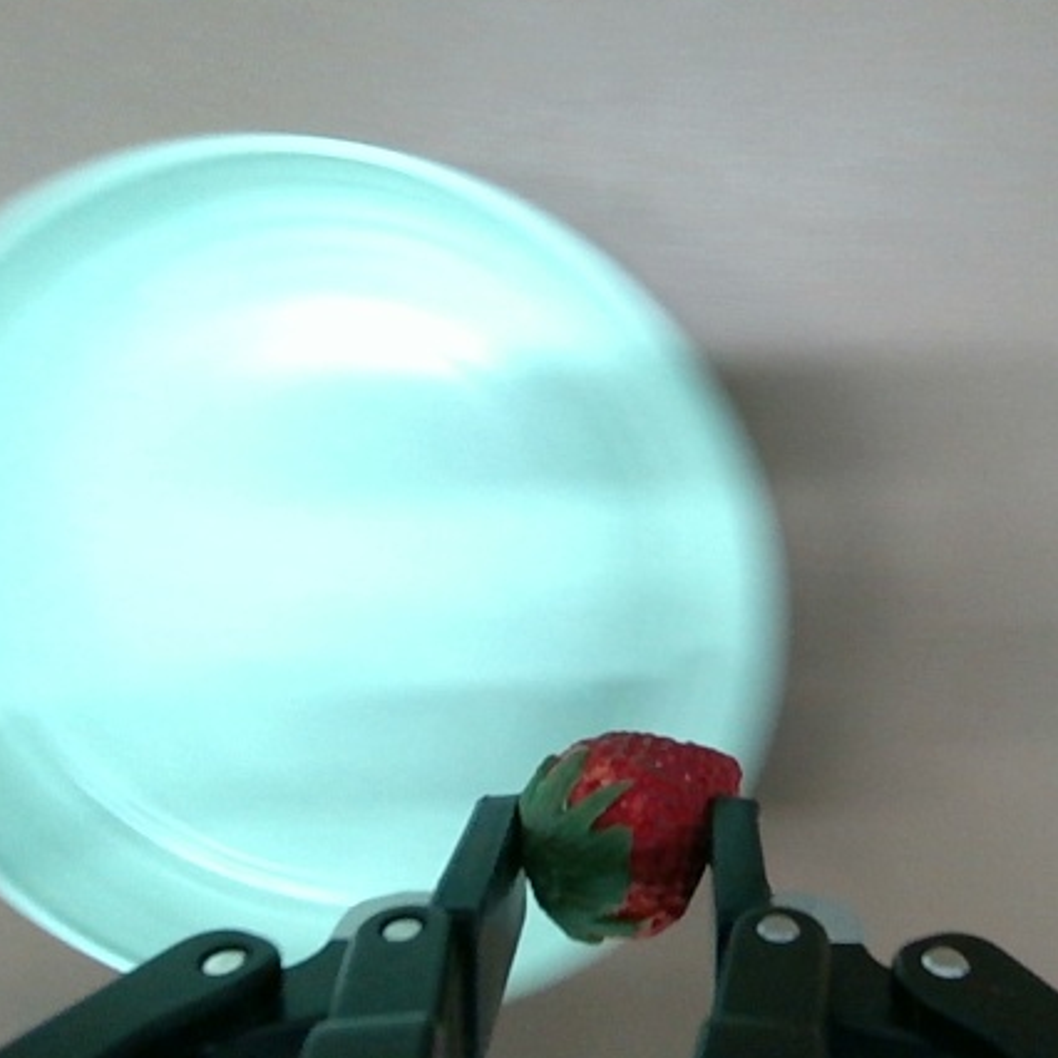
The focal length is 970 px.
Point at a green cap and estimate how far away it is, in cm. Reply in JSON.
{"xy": [577, 860], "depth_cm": 14.5}
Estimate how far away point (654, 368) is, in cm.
20.5
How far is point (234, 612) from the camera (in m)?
0.23
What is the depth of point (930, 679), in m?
0.24
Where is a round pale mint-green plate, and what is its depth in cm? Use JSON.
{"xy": [247, 530], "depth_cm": 22.2}
